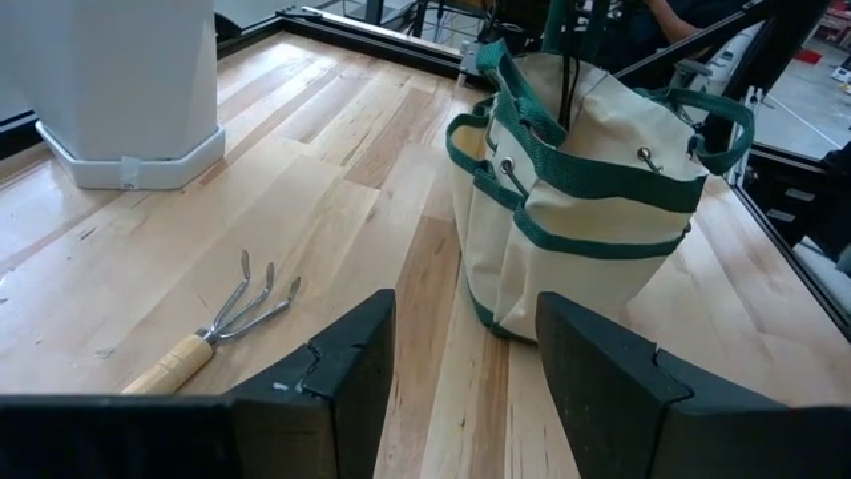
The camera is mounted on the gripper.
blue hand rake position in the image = not in view
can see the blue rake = no
